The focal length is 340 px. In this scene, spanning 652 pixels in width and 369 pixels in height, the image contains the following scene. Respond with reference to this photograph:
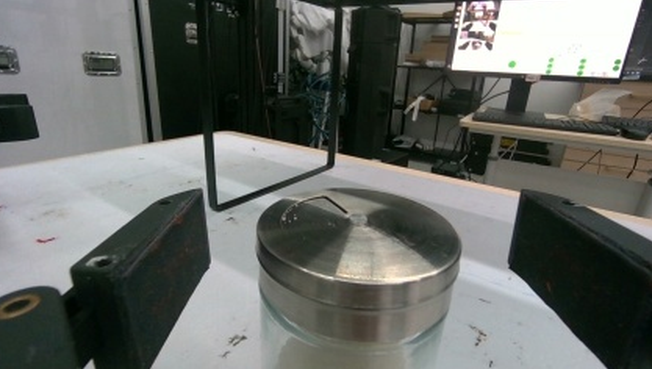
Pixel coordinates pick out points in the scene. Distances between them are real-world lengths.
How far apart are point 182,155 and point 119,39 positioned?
5.085 ft

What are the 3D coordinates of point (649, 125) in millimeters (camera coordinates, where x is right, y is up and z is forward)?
(1088, 197, 1132)

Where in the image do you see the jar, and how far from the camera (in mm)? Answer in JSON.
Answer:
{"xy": [355, 271], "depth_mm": 65}

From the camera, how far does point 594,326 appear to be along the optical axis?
0.070 metres

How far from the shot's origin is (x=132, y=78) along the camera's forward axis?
1.721 m

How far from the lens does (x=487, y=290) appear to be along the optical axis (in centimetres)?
22.6

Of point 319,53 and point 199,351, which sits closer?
point 199,351

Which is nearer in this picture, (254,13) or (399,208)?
(399,208)

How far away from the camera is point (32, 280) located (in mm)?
213

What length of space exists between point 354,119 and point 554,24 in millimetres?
1409

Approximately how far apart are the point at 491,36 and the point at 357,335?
1.559 metres

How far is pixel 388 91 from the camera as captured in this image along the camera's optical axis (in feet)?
8.109

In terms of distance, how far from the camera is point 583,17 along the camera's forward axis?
1.180 metres

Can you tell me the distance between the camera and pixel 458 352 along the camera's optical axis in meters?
0.174

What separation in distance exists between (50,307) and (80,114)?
6.300 ft

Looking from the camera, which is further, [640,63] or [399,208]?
[640,63]

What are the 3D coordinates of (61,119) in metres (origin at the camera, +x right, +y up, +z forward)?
(-1.199, 0.295, 1.532)

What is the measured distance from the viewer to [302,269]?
0.065 meters
